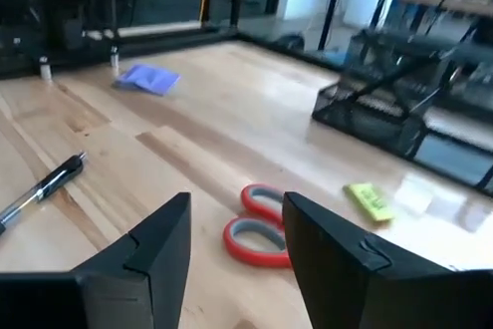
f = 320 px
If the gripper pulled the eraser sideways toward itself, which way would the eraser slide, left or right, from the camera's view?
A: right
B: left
B
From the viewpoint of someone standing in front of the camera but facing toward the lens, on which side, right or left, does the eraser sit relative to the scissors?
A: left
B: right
A
